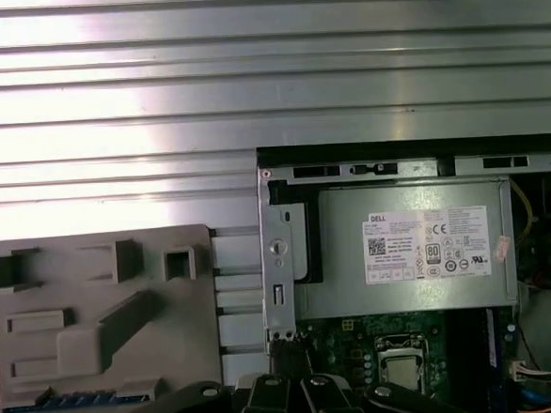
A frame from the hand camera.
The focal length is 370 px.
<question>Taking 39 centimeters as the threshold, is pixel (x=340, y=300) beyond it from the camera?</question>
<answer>No</answer>
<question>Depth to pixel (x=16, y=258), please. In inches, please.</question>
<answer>Approx. 14.0 inches</answer>
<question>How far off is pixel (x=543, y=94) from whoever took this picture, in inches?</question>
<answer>Approx. 15.7 inches</answer>
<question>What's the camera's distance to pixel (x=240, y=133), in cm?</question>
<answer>Approx. 38.1 centimeters</answer>
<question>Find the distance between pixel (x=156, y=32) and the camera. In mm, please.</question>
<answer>Approx. 380 millimeters</answer>
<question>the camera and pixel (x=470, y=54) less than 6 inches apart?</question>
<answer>No</answer>
